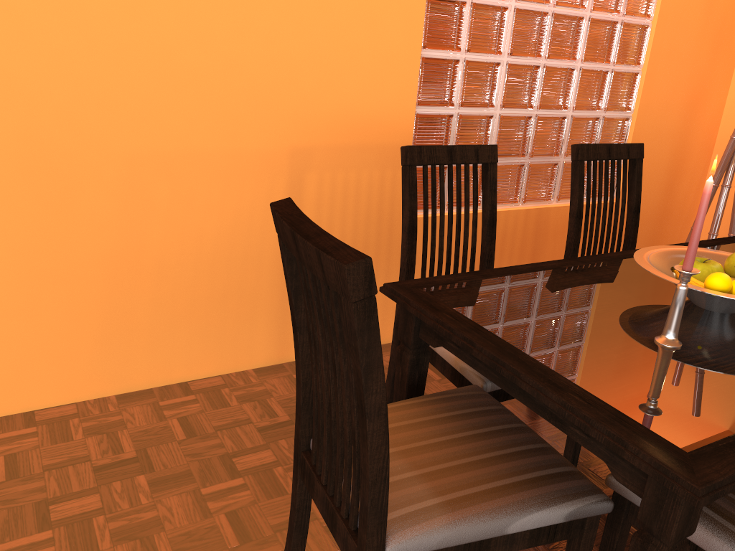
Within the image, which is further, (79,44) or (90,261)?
(90,261)

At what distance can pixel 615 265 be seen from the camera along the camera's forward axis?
1484mm

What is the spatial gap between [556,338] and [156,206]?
45.5 inches

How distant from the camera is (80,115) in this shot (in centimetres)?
157

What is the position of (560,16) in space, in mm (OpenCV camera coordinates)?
(681, -911, 2242)

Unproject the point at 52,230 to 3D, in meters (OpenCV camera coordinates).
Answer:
(-0.81, -0.11, 1.63)

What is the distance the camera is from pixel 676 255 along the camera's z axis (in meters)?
1.37

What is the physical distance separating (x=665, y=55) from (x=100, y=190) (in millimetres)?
2195

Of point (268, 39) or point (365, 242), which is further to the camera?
point (365, 242)

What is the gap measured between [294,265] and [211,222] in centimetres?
98

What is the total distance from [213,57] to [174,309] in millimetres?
719

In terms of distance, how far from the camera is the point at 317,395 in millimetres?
981

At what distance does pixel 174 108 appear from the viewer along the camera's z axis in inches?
66.1

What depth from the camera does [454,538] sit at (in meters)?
0.87

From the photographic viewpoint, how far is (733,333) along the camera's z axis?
3.78 feet

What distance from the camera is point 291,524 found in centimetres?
113

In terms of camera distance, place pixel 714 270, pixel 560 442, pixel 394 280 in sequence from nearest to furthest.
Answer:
pixel 714 270 < pixel 560 442 < pixel 394 280

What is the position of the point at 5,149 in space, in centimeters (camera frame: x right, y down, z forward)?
(-86, -30, 152)

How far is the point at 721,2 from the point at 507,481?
8.27 ft

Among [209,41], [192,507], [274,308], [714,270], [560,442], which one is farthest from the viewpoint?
[274,308]

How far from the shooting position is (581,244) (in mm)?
2678

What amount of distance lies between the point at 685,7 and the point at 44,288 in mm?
2517
